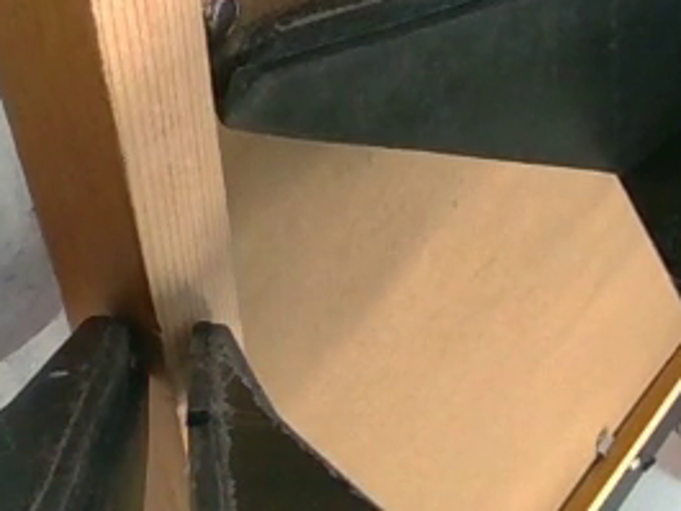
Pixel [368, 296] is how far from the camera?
Around 0.22 metres.
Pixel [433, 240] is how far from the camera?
Around 0.23 metres.
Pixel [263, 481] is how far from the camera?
Around 0.09 metres.
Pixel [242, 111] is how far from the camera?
Around 0.14 metres.
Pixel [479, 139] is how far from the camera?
Around 0.16 metres.
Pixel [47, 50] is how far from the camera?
Around 0.11 metres.
